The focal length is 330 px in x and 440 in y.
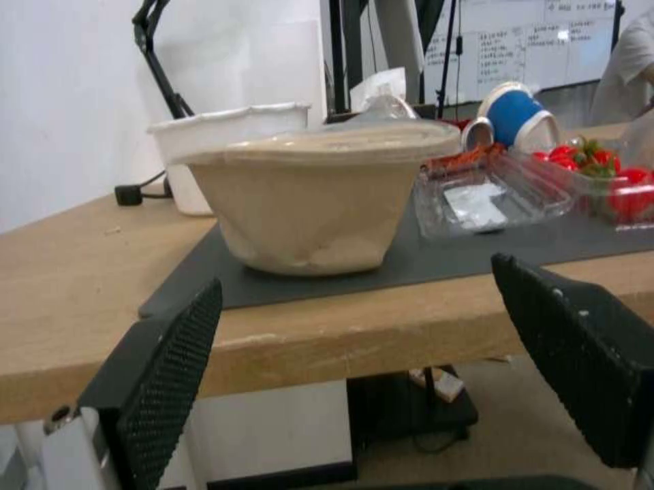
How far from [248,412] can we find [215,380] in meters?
0.838

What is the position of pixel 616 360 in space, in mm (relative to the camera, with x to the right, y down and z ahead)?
(58, 17, 66)

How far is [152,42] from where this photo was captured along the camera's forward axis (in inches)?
25.53

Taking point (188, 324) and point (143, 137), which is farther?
point (143, 137)

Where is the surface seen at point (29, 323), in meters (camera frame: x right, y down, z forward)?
(-0.188, 0.034, 0.205)

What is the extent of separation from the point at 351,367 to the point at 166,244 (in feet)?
0.782

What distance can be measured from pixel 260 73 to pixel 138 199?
312 mm

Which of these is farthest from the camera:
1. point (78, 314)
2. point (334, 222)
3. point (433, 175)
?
point (433, 175)

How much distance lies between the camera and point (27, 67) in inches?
27.78

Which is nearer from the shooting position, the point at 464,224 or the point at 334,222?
the point at 334,222

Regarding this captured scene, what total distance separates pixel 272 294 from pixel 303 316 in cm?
3.2

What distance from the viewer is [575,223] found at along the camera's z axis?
237 mm

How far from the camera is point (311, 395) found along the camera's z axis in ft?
3.048

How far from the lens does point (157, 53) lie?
0.717 meters

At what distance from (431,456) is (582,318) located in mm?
1098

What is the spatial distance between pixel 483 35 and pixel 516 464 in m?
2.214

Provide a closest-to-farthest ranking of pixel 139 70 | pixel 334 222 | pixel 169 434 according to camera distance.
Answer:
1. pixel 169 434
2. pixel 334 222
3. pixel 139 70

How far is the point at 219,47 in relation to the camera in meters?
0.720

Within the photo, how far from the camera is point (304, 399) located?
930 mm

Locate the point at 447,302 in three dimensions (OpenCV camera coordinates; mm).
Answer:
(62, 20, 172)

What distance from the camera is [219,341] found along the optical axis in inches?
6.39

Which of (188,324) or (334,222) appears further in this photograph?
(334,222)

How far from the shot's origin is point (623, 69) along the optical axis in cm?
151.3
